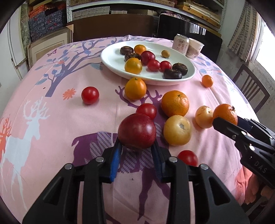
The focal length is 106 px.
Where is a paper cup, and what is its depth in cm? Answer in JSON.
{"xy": [195, 47], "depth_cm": 31.9}
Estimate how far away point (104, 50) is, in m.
0.243
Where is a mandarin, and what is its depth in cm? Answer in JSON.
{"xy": [175, 103], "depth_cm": 14.6}
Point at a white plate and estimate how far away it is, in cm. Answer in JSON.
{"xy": [109, 56], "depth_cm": 25.4}
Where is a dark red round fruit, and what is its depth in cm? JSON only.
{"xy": [136, 130], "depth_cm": 9.6}
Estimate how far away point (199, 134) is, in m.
0.159
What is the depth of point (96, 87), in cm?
19.8
